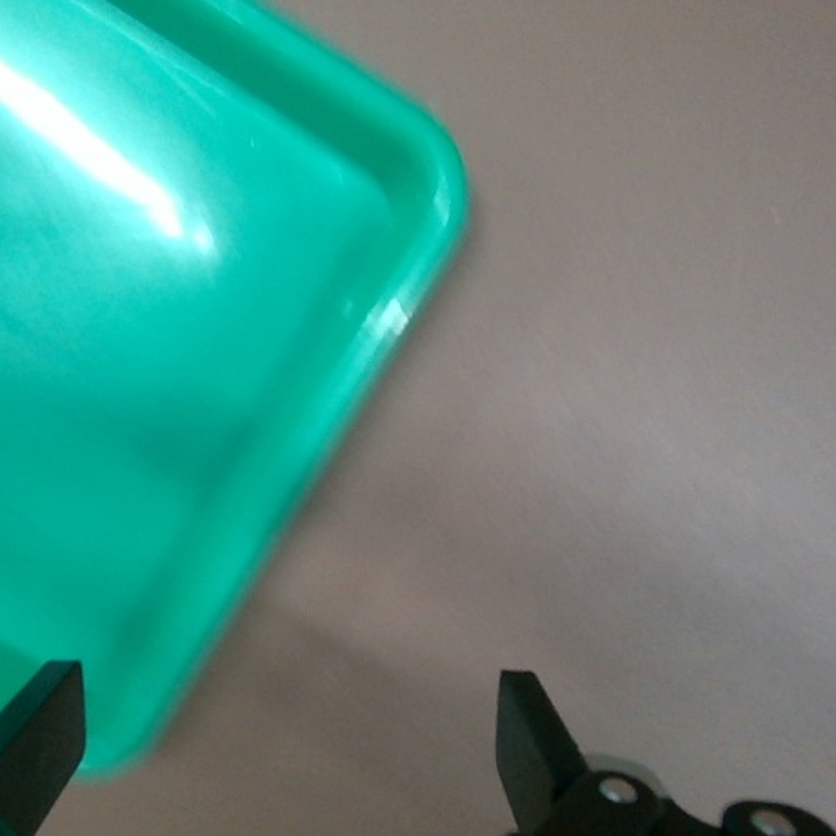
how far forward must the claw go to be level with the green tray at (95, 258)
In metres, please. approximately 0.083 metres
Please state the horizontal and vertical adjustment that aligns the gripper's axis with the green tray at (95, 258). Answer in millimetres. left 71 millimetres / up 118 millimetres
